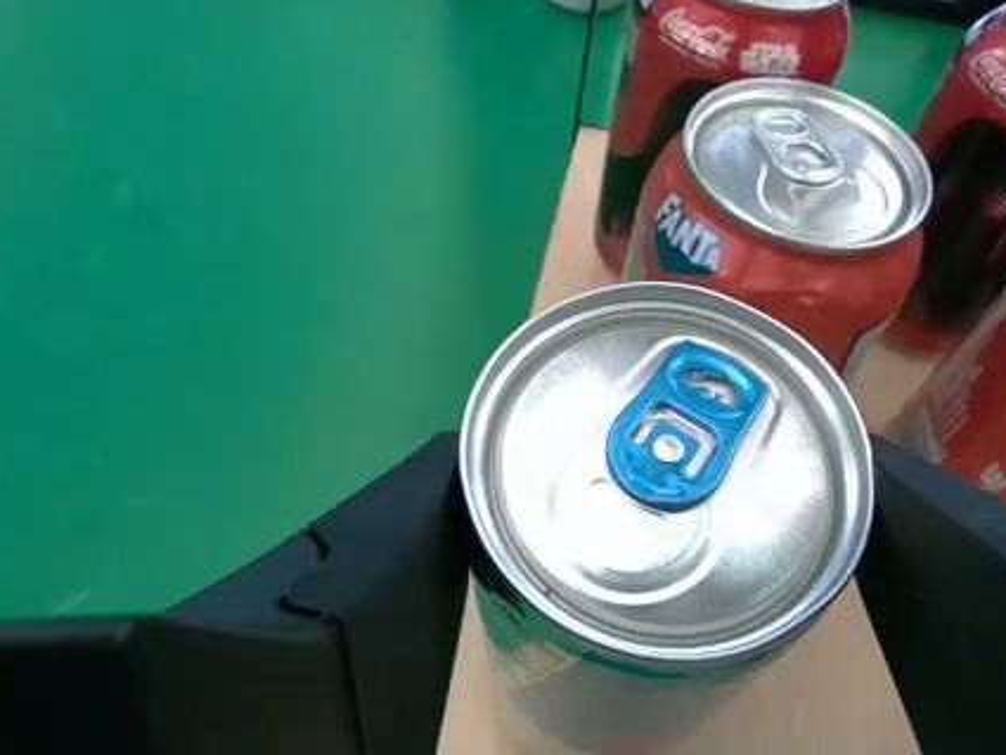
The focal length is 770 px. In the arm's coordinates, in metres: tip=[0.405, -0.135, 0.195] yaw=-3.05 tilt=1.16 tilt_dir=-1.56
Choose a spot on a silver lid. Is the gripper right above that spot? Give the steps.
Silver lid: pixel (689, 581)
Going straight down, the gripper lands at: (659, 470)
Gap right in the picture ≈ 0.001 m
Gap up in the picture ≈ -0.020 m
Picture right, in the arm's axes = (cos(yaw), sin(yaw)) = (cos(-3.05), sin(-3.05)) = (-0.996, -0.091)
Picture up, in the arm's axes = (-sin(yaw), cos(yaw)) = (0.091, -0.996)
Move = gap right · picture right + gap up · picture up = 0.001 · (-0.996, -0.091) + (-0.020) · (0.091, -0.996) = (-0.003, 0.020) m
New position = tip + move = (0.405, -0.135) + (-0.003, 0.020) = (0.402, -0.115) m
Distance to move = √((-0.003)² + 0.020²) = 0.02022 m
Lined up (within 0.02 m)? 0.02022 ≥ 0.02, so no
